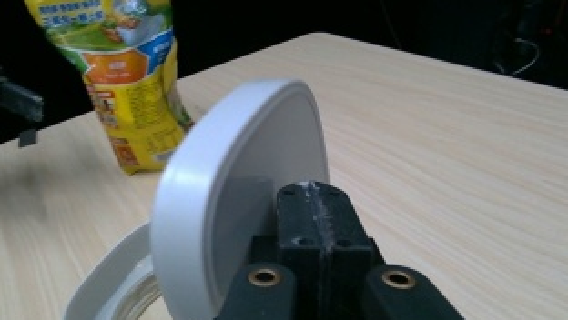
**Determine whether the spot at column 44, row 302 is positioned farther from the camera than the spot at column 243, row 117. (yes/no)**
Yes

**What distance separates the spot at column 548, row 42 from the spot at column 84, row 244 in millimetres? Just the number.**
1727

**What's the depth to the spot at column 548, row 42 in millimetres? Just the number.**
1516

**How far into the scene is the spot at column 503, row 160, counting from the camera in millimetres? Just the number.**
360

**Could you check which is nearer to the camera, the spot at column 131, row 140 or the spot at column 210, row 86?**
spot at column 131, row 140

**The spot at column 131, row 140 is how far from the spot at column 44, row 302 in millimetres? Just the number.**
162

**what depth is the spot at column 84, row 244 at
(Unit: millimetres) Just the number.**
322

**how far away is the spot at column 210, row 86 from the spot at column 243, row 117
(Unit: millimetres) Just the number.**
509

